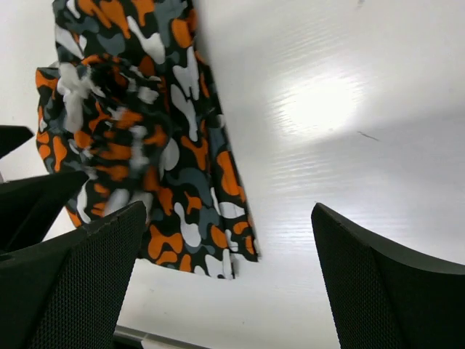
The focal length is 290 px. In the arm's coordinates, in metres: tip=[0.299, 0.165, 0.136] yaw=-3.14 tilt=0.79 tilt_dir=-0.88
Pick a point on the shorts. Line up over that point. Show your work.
Shorts: pixel (146, 130)
Spot straight below the gripper: (309, 160)
Gap right in the picture: about -0.146 m
Gap up in the picture: about 0.021 m
Picture right, in the arm's axes = (cos(yaw), sin(yaw)) = (cos(-3.14), sin(-3.14)) = (-1.000, -0.002)
Picture up, in the arm's axes = (-sin(yaw), cos(yaw)) = (0.002, -1.000)
Move = gap right * picture right + gap up * picture up = -0.146 * (-1.000, -0.002) + 0.021 * (0.002, -1.000) = (0.146, -0.021) m
Target = tip + move = (0.299, 0.165) + (0.146, -0.021) = (0.445, 0.144) m
Distance to move = sqrt(0.146^2 + (-0.021)^2) = 0.148 m
Lined up to begin with (within 0.02 m)? 0.148 >= 0.02, so no
